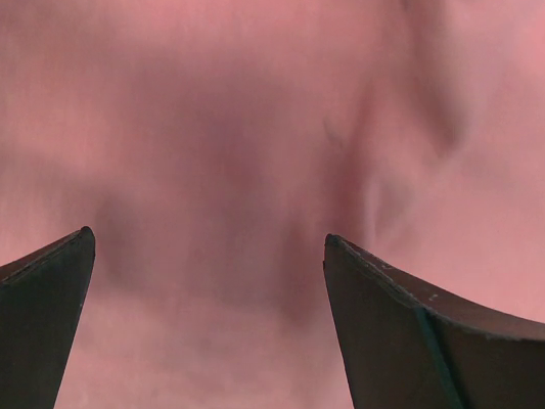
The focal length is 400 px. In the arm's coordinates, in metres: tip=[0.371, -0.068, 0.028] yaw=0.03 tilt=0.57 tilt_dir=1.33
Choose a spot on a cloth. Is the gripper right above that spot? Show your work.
Cloth: at (217, 106)
Going straight down, the gripper lands at: (202, 222)
Offset right in the picture ≈ 0.005 m
Offset up in the picture ≈ 0.048 m
Picture right, in the arm's axes = (cos(yaw), sin(yaw)) = (cos(0.03), sin(0.03)) = (1.000, 0.030)
Picture up, in the arm's axes = (-sin(yaw), cos(yaw)) = (-0.030, 1.000)
Move = offset right · picture right + offset up · picture up = 0.005 · (1.000, 0.030) + 0.048 · (-0.030, 1.000) = (0.004, 0.048) m
New position = tip + move = (0.371, -0.068) + (0.004, 0.048) = (0.375, -0.020) m
Distance to move = √(0.004² + 0.048²) = 0.048 m
Lined up (within 0.02 m)? 0.048 ≥ 0.02, so no
